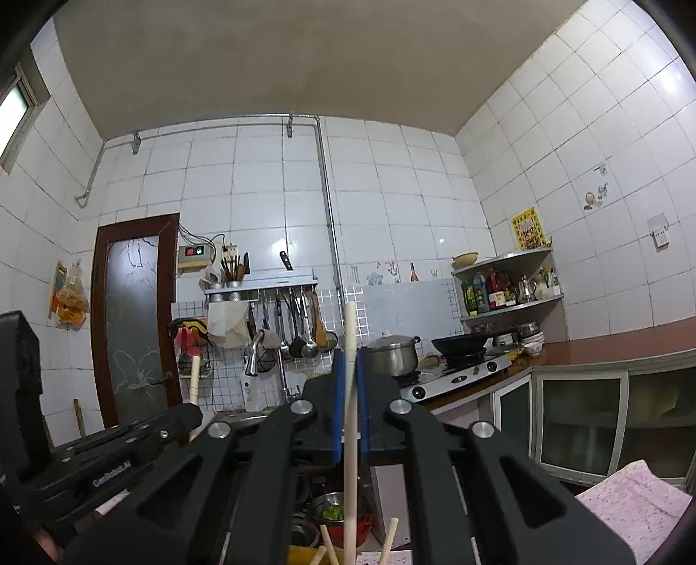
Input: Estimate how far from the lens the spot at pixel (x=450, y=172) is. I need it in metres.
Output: 2.0
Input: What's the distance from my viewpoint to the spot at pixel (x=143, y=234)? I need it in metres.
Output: 1.2
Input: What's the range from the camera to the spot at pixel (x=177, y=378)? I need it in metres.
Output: 1.1
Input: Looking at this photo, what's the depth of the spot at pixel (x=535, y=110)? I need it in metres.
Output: 1.2
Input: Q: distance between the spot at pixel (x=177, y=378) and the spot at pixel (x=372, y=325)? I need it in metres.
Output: 1.1
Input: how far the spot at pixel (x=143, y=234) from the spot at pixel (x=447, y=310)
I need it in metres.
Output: 2.0
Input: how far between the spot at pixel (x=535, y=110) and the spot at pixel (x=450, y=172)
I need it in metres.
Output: 0.9
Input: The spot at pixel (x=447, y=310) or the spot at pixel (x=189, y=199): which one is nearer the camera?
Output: spot at pixel (x=189, y=199)
